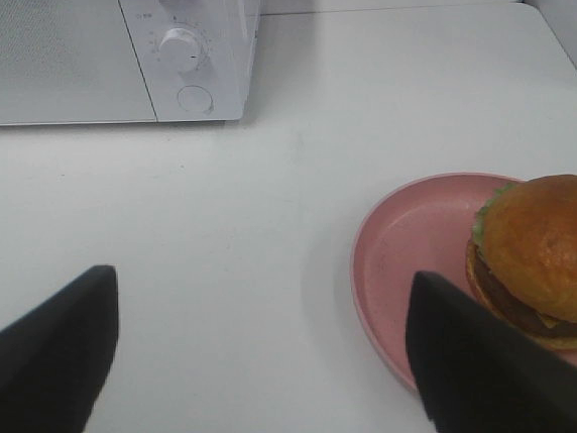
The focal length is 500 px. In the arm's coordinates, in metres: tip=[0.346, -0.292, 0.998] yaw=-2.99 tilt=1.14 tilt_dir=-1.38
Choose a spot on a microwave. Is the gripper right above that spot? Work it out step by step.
Microwave: pixel (61, 34)
Going straight down, the gripper lands: below the picture
Offset right in the picture ≈ -0.189 m
Offset up in the picture ≈ 0.352 m
Picture right, in the arm's axes = (cos(yaw), sin(yaw)) = (cos(-2.99), sin(-2.99)) = (-0.989, -0.151)
Picture up, in the arm's axes = (-sin(yaw), cos(yaw)) = (0.151, -0.989)
Move = offset right · picture right + offset up · picture up = -0.189 · (-0.989, -0.151) + 0.352 · (0.151, -0.989) = (0.240, -0.320) m
Target = tip + move = (0.346, -0.292) + (0.240, -0.320) = (0.586, -0.612) m
Length of the move = √(0.240² + (-0.320)²) = 0.400 m
Lined up (within 0.02 m)? 0.400 ≥ 0.02, so no
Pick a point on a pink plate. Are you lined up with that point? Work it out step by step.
Pink plate: pixel (418, 230)
Going straight down, the gripper lands: below the picture
Offset right in the picture ≈ 0.112 m
Offset up in the picture ≈ 0.194 m
Picture right, in the arm's axes = (cos(yaw), sin(yaw)) = (cos(-2.99), sin(-2.99)) = (-0.989, -0.151)
Picture up, in the arm's axes = (-sin(yaw), cos(yaw)) = (0.151, -0.989)
Move = offset right · picture right + offset up · picture up = 0.112 · (-0.989, -0.151) + 0.194 · (0.151, -0.989) = (-0.081, -0.209) m
Target = tip + move = (0.346, -0.292) + (-0.081, -0.209) = (0.265, -0.501) m
Length of the move = √((-0.081)² + (-0.209)²) = 0.224 m
Lined up (within 0.02 m)? 0.224 ≥ 0.02, so no
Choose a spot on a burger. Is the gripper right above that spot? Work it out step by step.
Burger: pixel (527, 251)
Going straight down, the gripper lands: below the picture
Offset right in the picture ≈ 0.142 m
Offset up in the picture ≈ 0.110 m
Picture right, in the arm's axes = (cos(yaw), sin(yaw)) = (cos(-2.99), sin(-2.99)) = (-0.989, -0.151)
Picture up, in the arm's axes = (-sin(yaw), cos(yaw)) = (0.151, -0.989)
Move = offset right · picture right + offset up · picture up = 0.142 · (-0.989, -0.151) + 0.110 · (0.151, -0.989) = (-0.124, -0.130) m
Target = tip + move = (0.346, -0.292) + (-0.124, -0.130) = (0.222, -0.422) m
Length of the move = √((-0.124)² + (-0.130)²) = 0.180 m
Lined up (within 0.02 m)? 0.180 ≥ 0.02, so no
